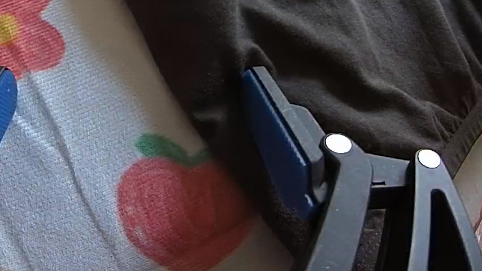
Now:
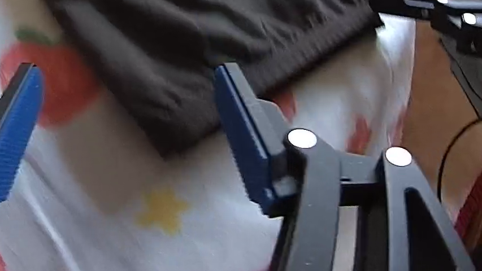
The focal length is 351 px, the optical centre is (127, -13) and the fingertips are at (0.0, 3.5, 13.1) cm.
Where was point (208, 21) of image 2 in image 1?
[384, 121]
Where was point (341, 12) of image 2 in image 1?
out of view
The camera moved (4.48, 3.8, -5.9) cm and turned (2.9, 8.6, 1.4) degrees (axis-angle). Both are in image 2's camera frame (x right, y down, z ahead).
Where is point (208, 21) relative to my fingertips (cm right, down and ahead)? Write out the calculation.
In image 1: (384, 121)
Lens distortion: too large to triangulate
Depth by eye ≈ 17.7 cm
Right of the camera = (x − centre x) × depth / focal length = (208 − 127) × 17.7 / 351 = 4.1 cm
Down from the camera = (y − centre y) × depth / focal length = (21 − (-13)) × 17.7 / 351 = 1.7 cm
From the fingertips = (right, down, depth) − fingertips = (4.1, 1.7, 17.7) − (0.0, 3.5, 13.1) = (4.1, -1.8, 4.6) cm
Is that point where the fingertips would close? no
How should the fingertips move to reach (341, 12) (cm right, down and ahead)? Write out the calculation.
In image 1: out of view, so can't triangulate
Depth by eye ≈ 19.4 cm
Right of the camera ≈ 13.7 cm
Down from the camera ≈ 1.5 cm
From the fingertips = (right, down, depth) − fingertips = (13.7, 1.5, 19.4) − (0.0, 3.5, 13.1) = (13.7, -2.0, 6.3) cm
Is that point where the fingertips would close? no
